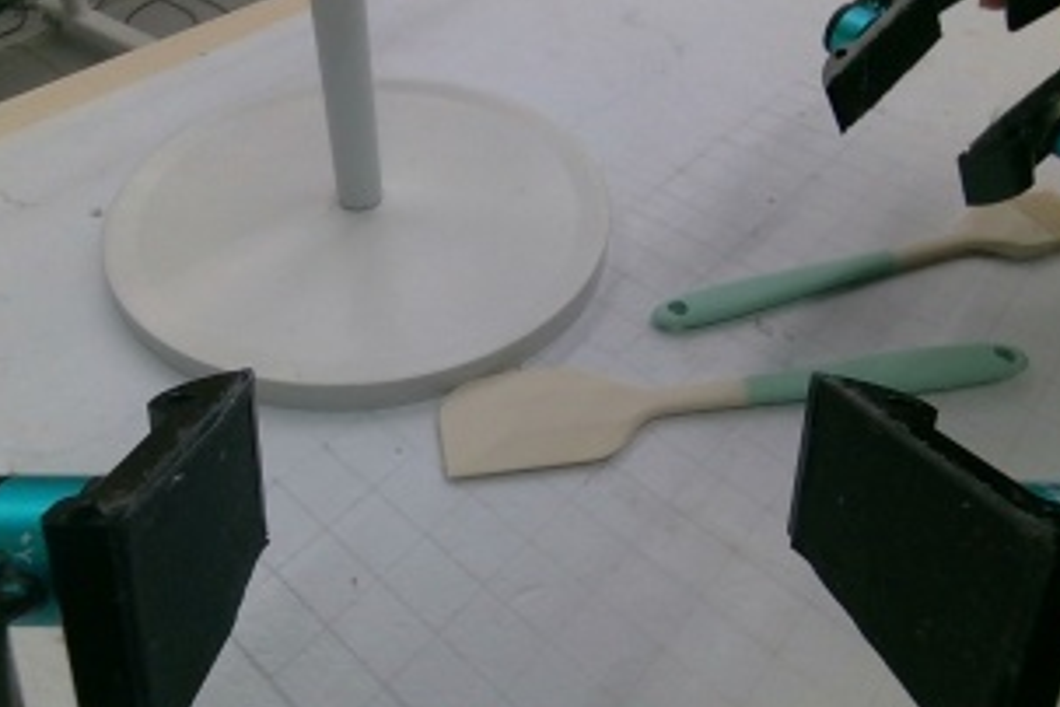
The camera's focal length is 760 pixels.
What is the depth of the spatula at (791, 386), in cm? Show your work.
Actual span ≈ 20.7 cm
Endpoints: (443, 430), (1022, 358)
Span in pixels = √((1022 − 443)² + (430 − 358)²) = 583 px
Distance from the camera = focal length × actual span ÷ span in pixels = 760 × 20.7 ÷ 583 = 27.0 cm
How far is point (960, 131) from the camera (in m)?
0.377
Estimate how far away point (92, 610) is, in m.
0.067
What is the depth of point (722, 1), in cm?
47.7
